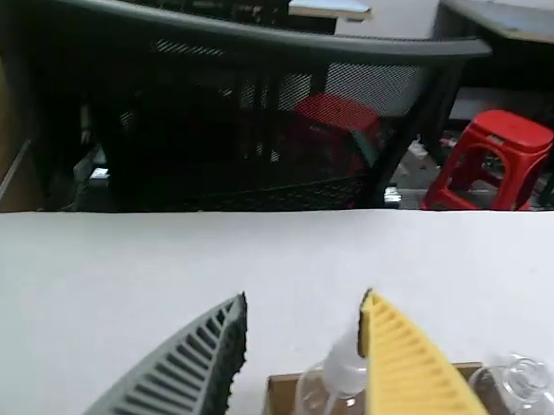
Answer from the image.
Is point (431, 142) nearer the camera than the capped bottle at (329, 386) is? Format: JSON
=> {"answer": false}
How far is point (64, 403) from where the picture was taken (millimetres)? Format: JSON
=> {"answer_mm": 297}
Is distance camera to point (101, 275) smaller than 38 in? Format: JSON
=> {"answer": true}
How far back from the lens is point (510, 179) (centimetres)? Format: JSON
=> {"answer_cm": 153.4}
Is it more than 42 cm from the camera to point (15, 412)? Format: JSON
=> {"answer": false}
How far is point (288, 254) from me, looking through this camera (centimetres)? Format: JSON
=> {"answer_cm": 44.0}
